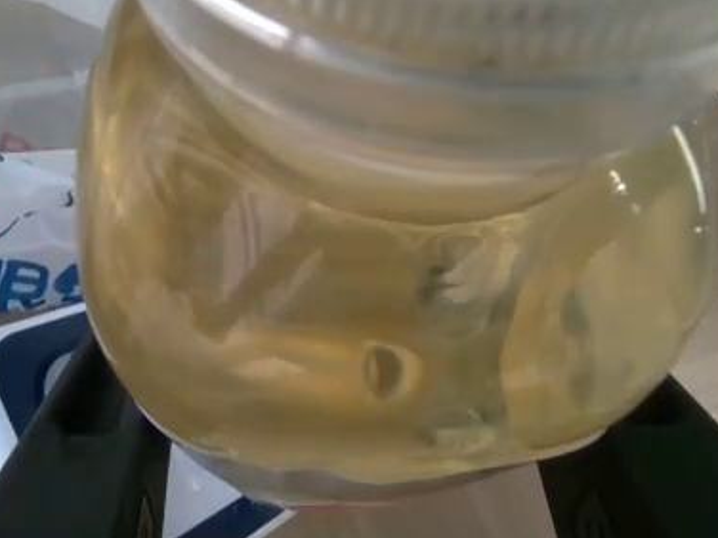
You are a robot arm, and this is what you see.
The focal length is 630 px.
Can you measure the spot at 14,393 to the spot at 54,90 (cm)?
Around 19.2 cm.
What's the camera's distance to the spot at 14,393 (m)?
0.157 m or so.
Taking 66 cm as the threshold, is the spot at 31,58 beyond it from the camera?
No
